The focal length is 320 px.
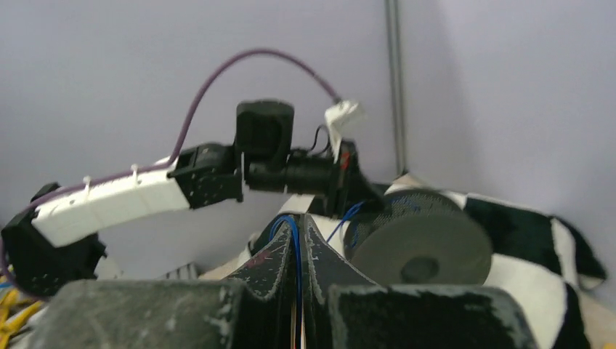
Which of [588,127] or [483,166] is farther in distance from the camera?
[483,166]

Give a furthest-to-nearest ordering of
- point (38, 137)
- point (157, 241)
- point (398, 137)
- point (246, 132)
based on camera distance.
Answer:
1. point (398, 137)
2. point (157, 241)
3. point (38, 137)
4. point (246, 132)

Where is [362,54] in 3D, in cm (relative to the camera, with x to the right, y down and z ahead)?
(14.4, -32.2, 82.4)

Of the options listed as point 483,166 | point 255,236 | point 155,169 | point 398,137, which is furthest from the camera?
point 398,137

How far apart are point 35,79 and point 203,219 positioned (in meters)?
0.459

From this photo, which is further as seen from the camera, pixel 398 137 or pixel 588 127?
pixel 398 137

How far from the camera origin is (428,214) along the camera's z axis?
391 mm

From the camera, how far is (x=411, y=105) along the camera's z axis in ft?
2.989

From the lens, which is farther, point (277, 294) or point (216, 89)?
point (216, 89)

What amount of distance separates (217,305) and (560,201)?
2.547 ft

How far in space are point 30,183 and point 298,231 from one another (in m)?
0.766

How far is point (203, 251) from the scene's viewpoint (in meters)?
0.895

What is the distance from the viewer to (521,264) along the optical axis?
0.488 m

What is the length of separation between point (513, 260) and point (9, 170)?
3.052ft

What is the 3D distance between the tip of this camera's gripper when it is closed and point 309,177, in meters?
0.249

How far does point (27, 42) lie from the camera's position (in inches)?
21.21

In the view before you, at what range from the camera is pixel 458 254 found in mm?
418

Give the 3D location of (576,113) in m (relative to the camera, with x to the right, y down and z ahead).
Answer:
(0.458, -0.109, 0.530)

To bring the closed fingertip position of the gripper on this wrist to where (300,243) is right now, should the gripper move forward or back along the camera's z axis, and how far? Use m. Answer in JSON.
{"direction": "back", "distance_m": 0.040}

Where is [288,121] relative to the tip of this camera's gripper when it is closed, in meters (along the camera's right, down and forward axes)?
(-0.019, -0.084, 0.217)

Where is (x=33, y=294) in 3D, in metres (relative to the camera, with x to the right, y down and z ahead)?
(-0.346, 0.149, 0.391)

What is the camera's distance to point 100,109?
2.066ft

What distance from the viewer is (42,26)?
21.15 inches

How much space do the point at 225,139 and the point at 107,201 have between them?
0.414 meters

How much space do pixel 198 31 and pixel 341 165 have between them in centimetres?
46.4

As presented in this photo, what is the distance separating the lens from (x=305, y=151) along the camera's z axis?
0.409m

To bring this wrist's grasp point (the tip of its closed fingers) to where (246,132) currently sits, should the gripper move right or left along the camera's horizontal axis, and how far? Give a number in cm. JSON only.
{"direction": "left", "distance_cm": 6.7}
